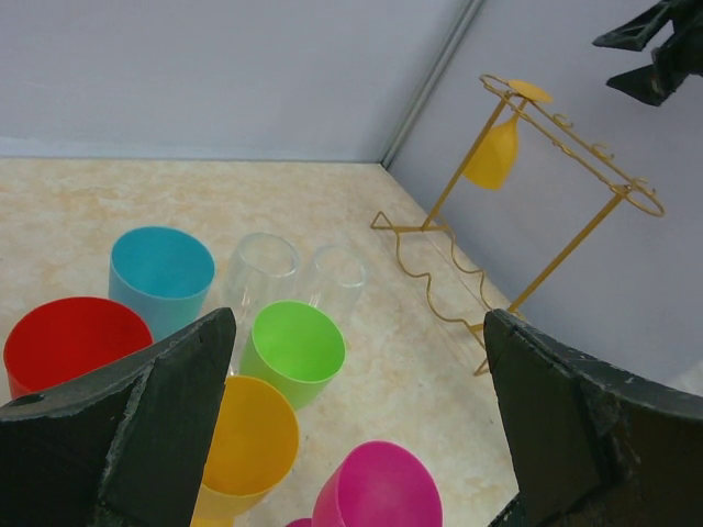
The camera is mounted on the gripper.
Q1. As seen from the camera, a string stretched from the blue cup located at (162, 269) to the gripper would run in which direction, left or right?
A1. Right.

Q2. If you rotated the image a full 360 degrees, which side of the red cup located at (74, 335) would the green cup located at (293, 351) be on, left or right?
A2. Right.

Q3. If the arm picks up the red cup located at (74, 335) and sets it down on the green cup located at (293, 351), is its sideways motion in the image leftward?
A3. No.

Q4. Does the blue cup located at (162, 269) appear somewhere other than left of the photo's centre?
A4. No.

